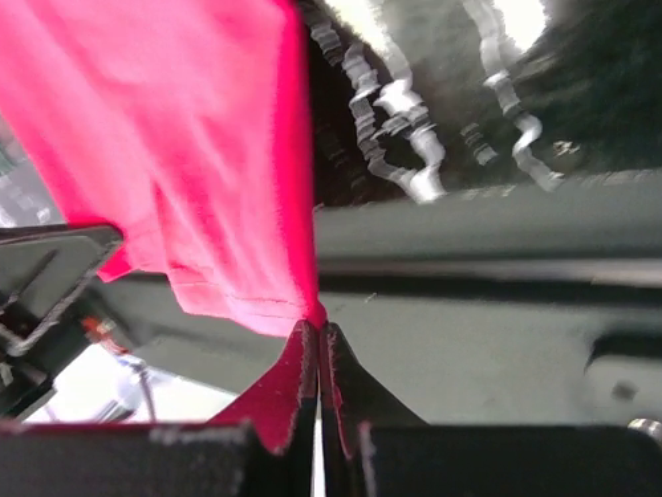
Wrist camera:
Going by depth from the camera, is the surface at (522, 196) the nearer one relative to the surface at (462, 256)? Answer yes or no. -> Yes.
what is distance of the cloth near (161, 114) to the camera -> 195 millimeters.
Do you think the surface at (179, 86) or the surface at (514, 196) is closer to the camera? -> The surface at (514, 196).
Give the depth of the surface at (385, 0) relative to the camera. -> 127 millimeters.
